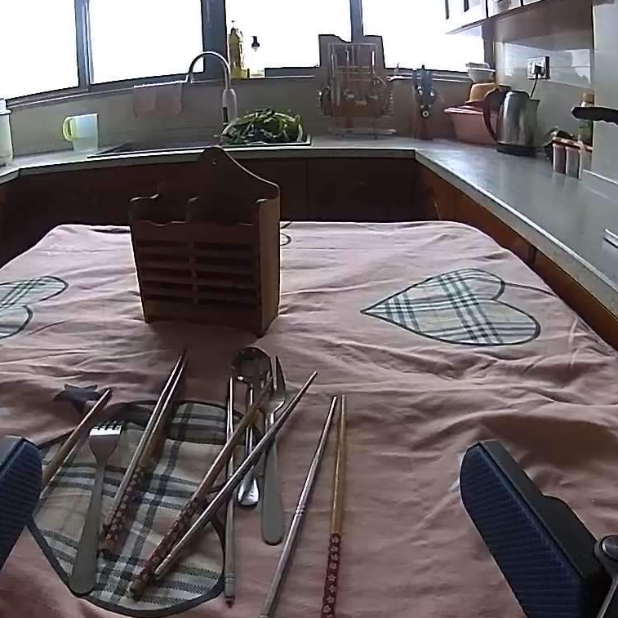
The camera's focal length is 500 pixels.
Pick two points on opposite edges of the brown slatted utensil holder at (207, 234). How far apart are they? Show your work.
True span ≈ 18.8 cm
Edge pixels: (204, 150), (204, 322)
Span in pixels = 322 - 150 = 172 px
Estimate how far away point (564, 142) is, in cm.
110.8
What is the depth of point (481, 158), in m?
1.368
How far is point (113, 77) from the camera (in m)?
2.284
